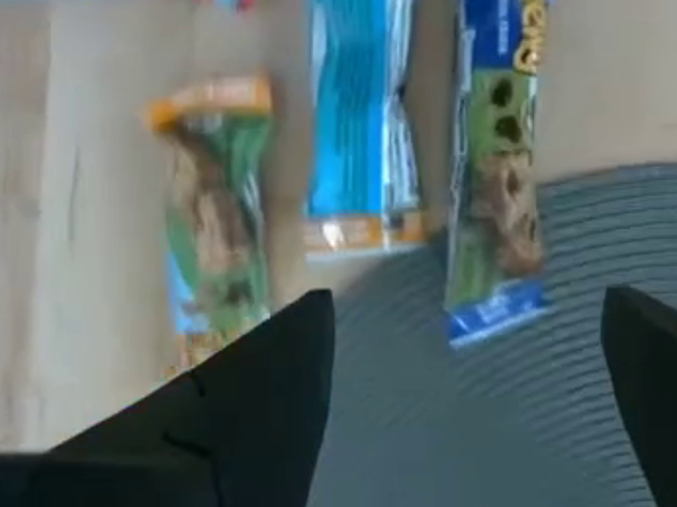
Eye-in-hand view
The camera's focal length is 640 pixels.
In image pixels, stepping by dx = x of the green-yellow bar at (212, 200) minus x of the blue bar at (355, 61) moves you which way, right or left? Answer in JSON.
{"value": "left"}
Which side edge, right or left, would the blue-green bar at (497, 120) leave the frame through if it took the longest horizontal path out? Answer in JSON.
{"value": "left"}
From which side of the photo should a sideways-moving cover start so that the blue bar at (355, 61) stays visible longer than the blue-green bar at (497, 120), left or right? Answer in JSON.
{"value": "right"}
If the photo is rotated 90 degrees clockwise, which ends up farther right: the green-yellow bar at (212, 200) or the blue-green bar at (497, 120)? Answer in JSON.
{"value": "the blue-green bar"}
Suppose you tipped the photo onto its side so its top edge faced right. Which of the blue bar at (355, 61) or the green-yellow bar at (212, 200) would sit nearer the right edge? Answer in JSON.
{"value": "the blue bar"}
